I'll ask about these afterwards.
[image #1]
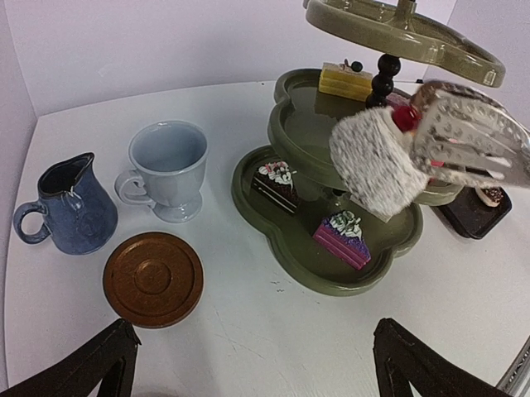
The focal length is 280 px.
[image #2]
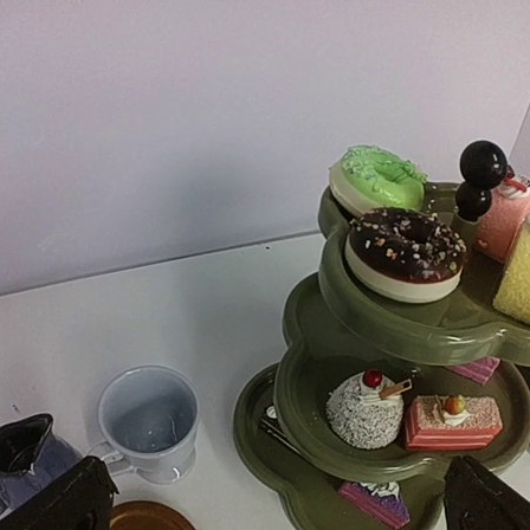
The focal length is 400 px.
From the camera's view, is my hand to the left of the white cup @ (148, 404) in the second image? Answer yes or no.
no
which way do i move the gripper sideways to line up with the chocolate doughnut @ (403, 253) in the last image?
right
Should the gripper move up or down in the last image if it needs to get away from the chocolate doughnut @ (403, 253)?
down
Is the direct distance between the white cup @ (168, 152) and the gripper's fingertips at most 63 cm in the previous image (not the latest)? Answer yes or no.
yes
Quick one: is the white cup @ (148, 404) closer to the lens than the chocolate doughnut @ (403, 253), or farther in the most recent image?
farther
